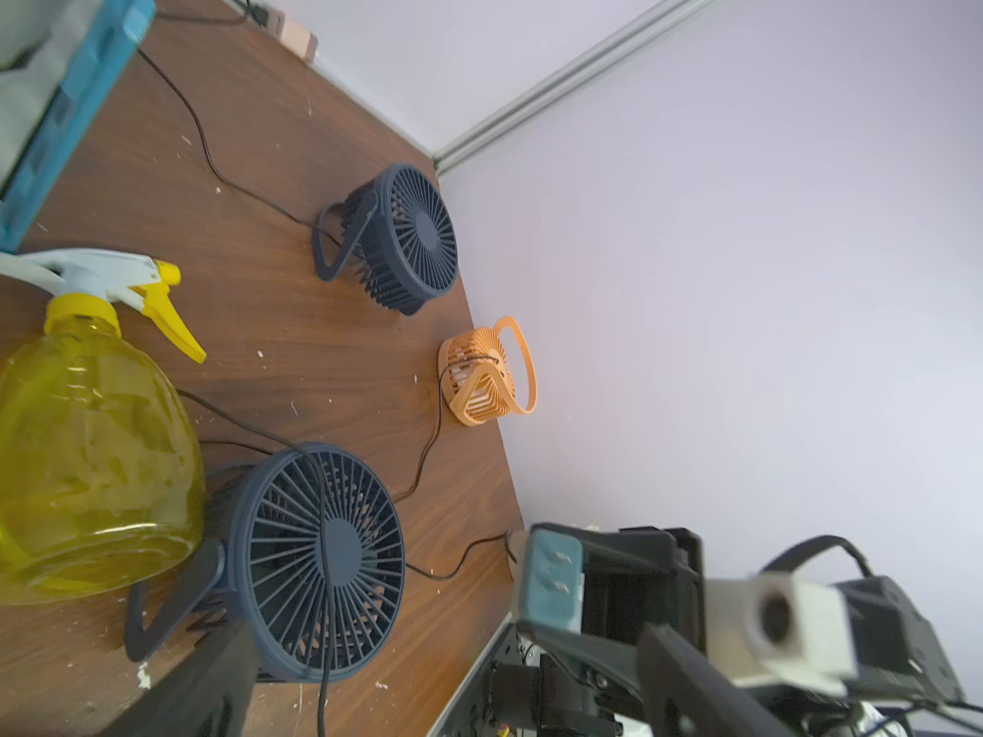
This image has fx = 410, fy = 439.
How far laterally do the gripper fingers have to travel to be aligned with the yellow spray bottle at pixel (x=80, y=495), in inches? 5.7 in left
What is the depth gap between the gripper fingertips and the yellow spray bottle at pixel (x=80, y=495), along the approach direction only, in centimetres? 6.9 cm
